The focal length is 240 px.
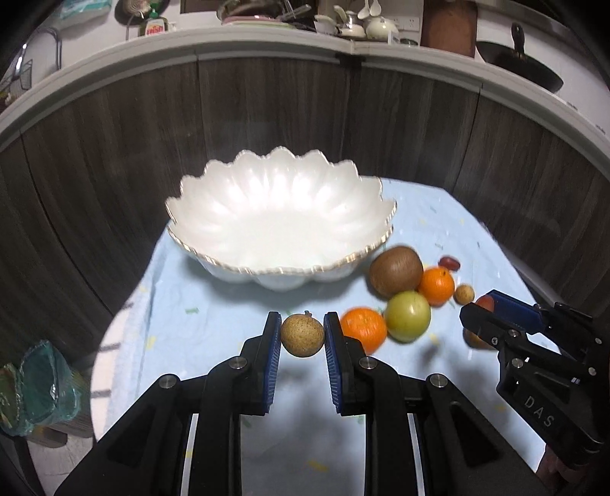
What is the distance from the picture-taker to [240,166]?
0.36 m

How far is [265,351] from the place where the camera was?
0.09 meters

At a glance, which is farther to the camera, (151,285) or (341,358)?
(151,285)

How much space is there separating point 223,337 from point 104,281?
1.596 feet

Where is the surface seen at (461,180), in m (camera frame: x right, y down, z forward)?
(0.382, -0.192, 0.447)

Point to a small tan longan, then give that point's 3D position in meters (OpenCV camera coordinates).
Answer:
[302, 335], at (0.000, 0.037, 0.111)

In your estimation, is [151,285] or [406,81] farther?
[406,81]

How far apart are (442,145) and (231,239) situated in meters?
0.52

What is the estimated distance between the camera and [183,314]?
21.8cm

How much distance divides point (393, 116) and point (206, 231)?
1.809ft

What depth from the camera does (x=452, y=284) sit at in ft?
0.75

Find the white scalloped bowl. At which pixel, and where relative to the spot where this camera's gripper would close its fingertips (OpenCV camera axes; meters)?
(280,223), offset (-0.031, -0.087, 0.201)

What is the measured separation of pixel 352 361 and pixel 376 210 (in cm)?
25.1

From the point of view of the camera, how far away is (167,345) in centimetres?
19.0

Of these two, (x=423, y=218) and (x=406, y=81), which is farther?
(x=406, y=81)

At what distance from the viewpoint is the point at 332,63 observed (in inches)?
18.88

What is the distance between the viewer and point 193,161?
447 mm

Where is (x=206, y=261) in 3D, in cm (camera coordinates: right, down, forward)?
(-7.9, 0.1, 18.2)

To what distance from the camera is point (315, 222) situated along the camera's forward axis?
0.34m
